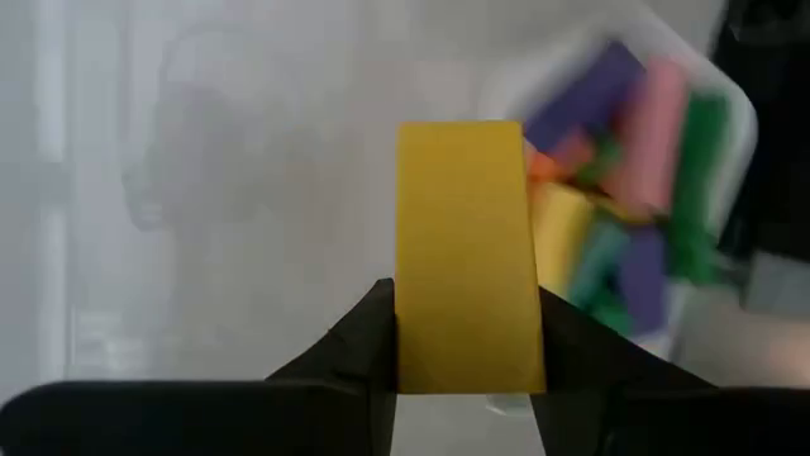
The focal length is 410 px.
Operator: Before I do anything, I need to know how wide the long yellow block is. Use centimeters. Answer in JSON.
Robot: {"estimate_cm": 2.9}
